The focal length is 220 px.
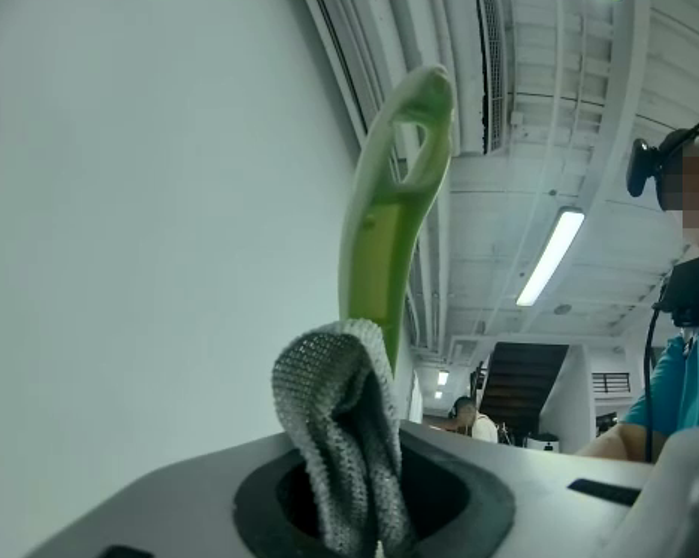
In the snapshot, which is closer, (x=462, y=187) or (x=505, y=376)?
(x=462, y=187)

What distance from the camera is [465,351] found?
10.410 ft

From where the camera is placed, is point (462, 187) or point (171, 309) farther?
point (462, 187)

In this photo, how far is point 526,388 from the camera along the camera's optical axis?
273.5cm

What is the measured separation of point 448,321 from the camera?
285.8 centimetres

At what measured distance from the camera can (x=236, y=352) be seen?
526 millimetres

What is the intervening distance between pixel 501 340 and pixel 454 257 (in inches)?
69.39

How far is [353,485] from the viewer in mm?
62

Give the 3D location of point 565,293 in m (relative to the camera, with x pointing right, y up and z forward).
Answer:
(2.236, -0.079, 1.759)

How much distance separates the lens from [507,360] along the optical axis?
9.046 feet

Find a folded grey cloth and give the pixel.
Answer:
(342, 431)

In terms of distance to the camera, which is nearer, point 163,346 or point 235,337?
point 163,346

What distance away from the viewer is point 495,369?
2884 millimetres

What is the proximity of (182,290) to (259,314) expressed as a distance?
0.23 m

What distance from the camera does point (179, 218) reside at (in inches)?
16.28

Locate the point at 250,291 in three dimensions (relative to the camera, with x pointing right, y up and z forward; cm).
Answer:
(-26.7, -3.0, 58.0)

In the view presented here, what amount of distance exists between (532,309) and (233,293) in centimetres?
293.0

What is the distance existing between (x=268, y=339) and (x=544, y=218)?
203.2 centimetres
